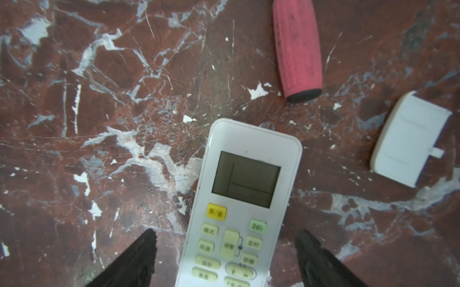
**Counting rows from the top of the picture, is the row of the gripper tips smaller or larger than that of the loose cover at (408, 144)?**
larger

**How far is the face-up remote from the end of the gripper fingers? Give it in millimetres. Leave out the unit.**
24

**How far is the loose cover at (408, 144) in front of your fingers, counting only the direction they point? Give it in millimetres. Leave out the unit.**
27

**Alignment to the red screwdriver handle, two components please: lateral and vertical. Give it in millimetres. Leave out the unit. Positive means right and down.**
(40, -91)

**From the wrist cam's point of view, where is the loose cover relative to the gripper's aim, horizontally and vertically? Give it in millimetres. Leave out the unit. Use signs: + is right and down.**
(116, -42)

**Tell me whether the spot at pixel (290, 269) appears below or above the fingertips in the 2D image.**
below

